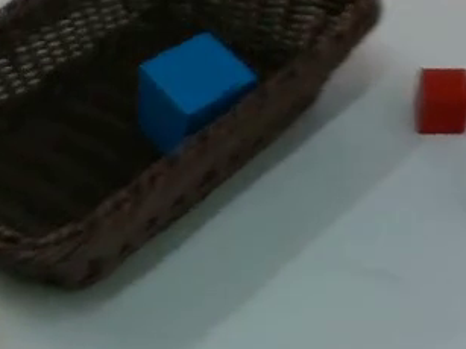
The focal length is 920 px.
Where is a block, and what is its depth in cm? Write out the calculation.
Location: (196, 87)
Edges: (138, 123), (231, 50)
Apparent size = √((231 − 138)² + (123 − 50)²) = 118 px
True size ≈ 7.1 cm
Depth = focal length × true size ÷ apparent size = 920 × 7.1 ÷ 118 = 55.4 cm
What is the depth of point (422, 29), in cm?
64.9
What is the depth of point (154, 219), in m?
0.50
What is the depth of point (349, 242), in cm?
52.2
